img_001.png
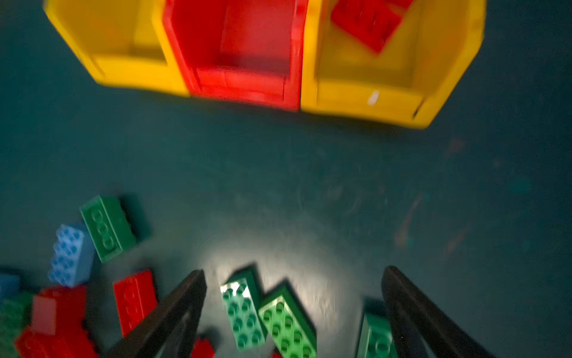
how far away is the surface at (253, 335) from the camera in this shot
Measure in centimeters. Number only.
21.0
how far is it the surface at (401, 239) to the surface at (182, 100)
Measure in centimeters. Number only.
29.7
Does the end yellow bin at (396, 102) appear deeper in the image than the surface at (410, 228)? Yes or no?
No.
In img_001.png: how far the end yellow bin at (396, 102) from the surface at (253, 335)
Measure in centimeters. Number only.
25.7
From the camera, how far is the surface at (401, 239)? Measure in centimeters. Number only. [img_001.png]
21.3
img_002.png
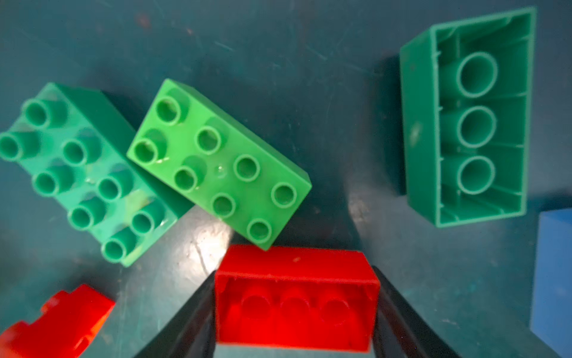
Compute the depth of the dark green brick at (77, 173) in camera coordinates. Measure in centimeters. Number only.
7.6
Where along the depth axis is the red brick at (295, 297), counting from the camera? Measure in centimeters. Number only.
7.6
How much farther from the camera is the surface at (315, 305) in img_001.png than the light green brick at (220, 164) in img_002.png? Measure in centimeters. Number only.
14.9
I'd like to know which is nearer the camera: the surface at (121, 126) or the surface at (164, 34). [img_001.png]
surface at (164, 34)
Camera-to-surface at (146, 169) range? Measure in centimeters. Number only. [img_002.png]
7.6
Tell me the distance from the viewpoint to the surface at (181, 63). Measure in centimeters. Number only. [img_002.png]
8.8
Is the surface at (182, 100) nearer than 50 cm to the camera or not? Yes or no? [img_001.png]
Yes.
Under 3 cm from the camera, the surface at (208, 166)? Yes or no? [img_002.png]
No.
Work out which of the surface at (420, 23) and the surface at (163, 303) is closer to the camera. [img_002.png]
surface at (420, 23)
